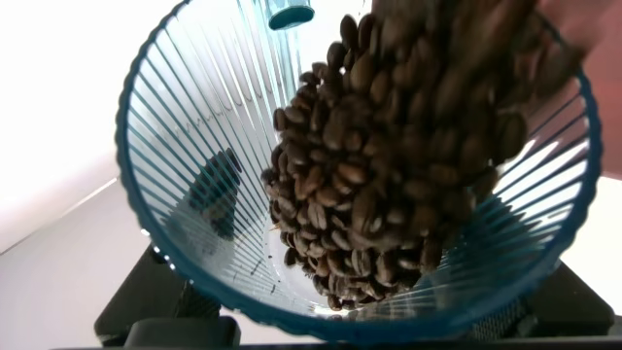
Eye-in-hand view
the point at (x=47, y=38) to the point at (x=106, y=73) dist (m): 0.07
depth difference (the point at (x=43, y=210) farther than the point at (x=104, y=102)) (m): 0.08
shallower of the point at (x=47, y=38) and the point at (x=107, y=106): point at (x=47, y=38)
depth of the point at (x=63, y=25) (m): 0.32
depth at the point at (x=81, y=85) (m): 0.38
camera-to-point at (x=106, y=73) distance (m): 0.38
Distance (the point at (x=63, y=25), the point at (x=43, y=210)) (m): 0.32
